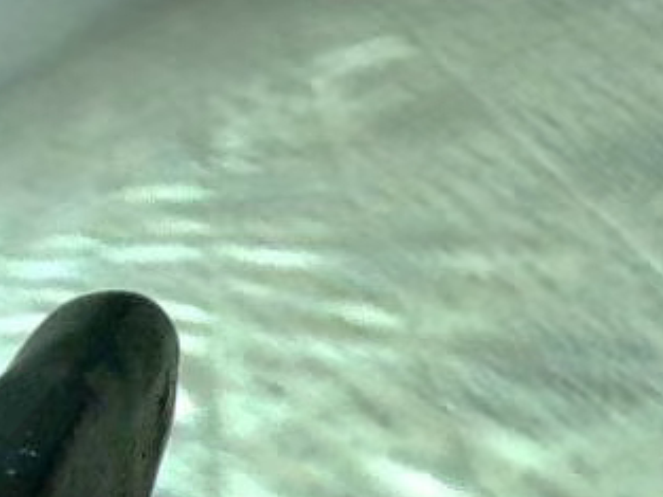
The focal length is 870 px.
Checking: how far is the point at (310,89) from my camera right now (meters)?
0.691 meters.

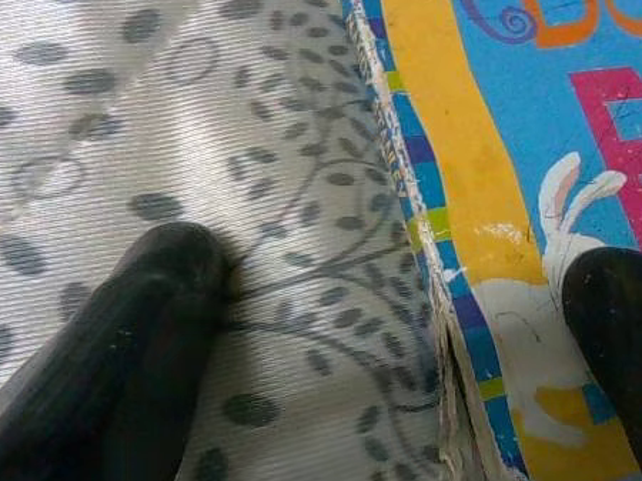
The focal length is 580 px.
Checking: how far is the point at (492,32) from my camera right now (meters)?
0.113 meters.

